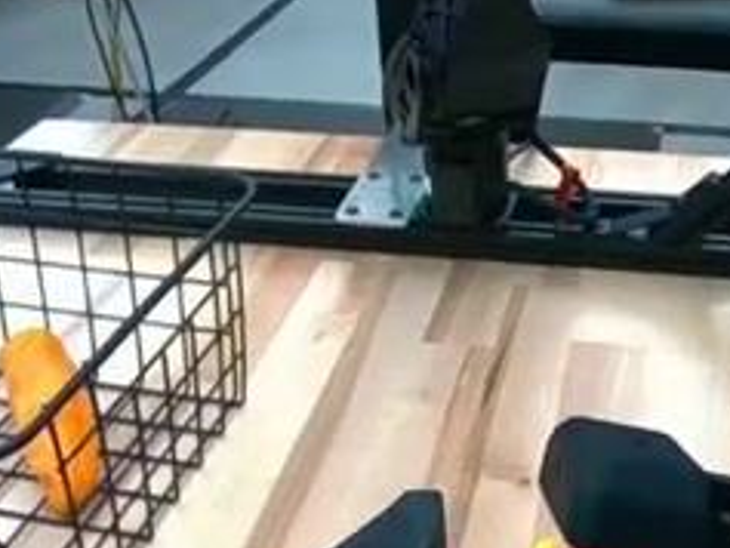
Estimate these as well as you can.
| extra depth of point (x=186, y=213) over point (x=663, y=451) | 45 centimeters |
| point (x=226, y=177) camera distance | 76 centimeters |
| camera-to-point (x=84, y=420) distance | 52 centimeters |
